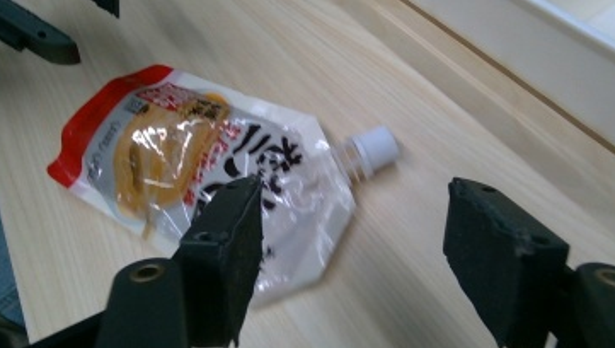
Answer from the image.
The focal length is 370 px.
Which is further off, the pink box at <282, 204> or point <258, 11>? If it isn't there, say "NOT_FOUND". NOT_FOUND
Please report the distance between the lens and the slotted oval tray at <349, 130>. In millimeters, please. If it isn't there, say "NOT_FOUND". NOT_FOUND
Tell me how far into the scene the cap sits, measured from the camera. In millimeters, please. If it isn't there, say "NOT_FOUND". around 162 millimetres
Give the pixel coordinates of the pouch. If it isn't there, say "NOT_FOUND". <205, 164>
